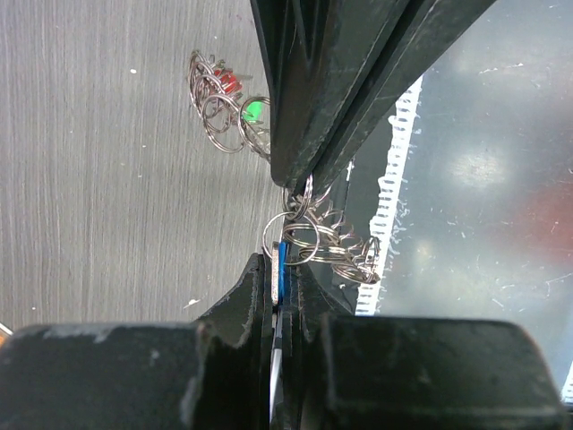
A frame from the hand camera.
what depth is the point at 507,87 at 17.1 in
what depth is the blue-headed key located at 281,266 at 4.7 in
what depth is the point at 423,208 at 17.9 in
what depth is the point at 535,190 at 18.5 in
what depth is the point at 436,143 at 17.3 in
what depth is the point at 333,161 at 4.0 in
